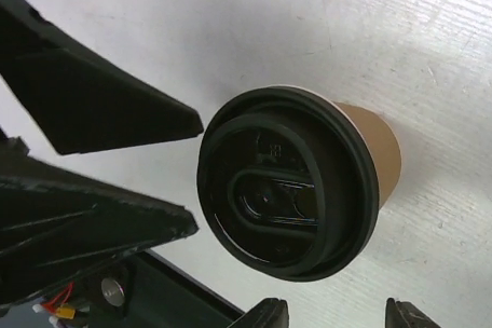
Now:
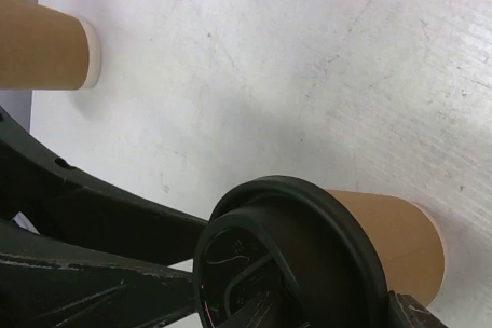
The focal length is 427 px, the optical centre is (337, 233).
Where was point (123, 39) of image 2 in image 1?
out of view
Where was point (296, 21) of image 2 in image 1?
out of view
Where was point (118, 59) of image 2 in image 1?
out of view
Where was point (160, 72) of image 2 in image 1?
out of view
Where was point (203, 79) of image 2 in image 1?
out of view
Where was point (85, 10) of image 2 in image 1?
out of view
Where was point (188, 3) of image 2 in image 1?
out of view
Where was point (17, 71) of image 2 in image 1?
out of view
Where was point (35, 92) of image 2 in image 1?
out of view
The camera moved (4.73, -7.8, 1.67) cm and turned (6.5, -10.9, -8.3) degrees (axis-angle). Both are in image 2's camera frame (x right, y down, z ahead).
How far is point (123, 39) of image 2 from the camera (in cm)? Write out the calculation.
Match in image 1: out of view, so can't triangulate
Depth ~ 36.6 cm
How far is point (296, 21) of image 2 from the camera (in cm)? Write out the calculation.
Match in image 1: out of view, so can't triangulate
Depth ~ 25.3 cm
